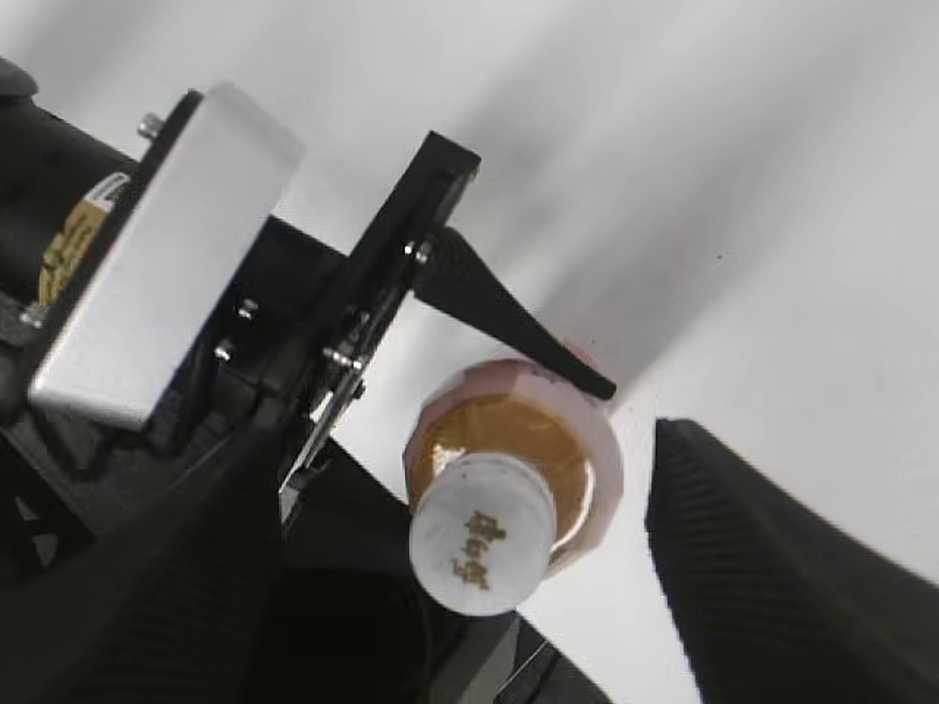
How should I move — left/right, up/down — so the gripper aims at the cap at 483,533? Right: 4 millimetres and down: 26 millimetres
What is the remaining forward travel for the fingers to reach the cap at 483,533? 16 millimetres
